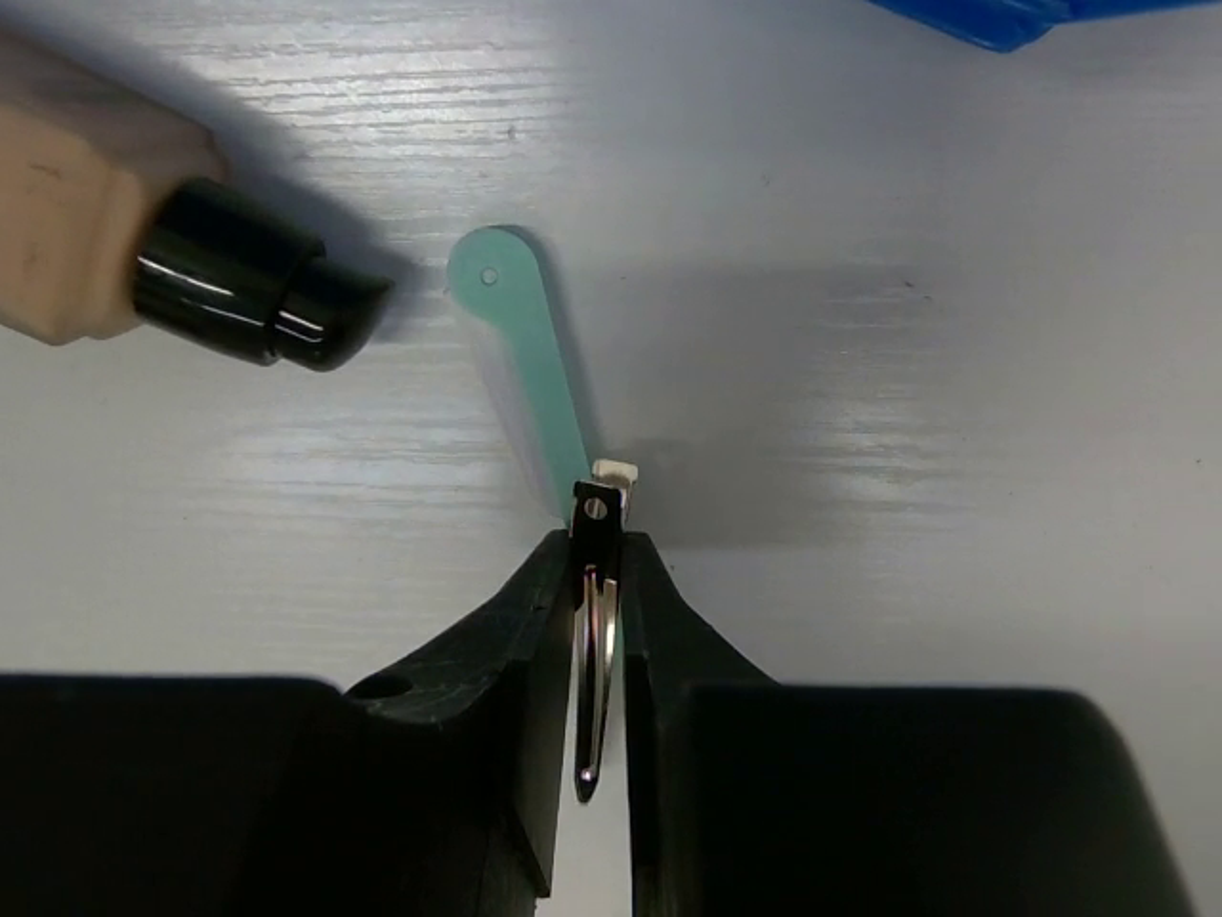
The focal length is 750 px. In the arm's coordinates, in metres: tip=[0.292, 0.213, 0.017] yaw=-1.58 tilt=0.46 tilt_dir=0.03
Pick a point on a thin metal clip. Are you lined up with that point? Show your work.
Thin metal clip: pixel (600, 514)
Spot straight below the gripper: (598, 549)
Error right in the image ≈ 0.001 m
Error up in the image ≈ 0.011 m
Image right, in the arm's axes = (cos(yaw), sin(yaw)) = (cos(-1.58), sin(-1.58)) = (-0.009, -1.000)
Image up, in the arm's axes = (-sin(yaw), cos(yaw)) = (1.000, -0.009)
Move = error right × image right + error up × image up = 0.001 × (-0.009, -1.000) + 0.011 × (1.000, -0.009) = (0.011, -0.001) m
Target = tip + move = (0.292, 0.213) + (0.011, -0.001) = (0.303, 0.212) m
Distance to move = √(0.011² + (-0.001)²) = 0.011 m
Lined up (within 0.02 m)? 0.011 < 0.02, so yes
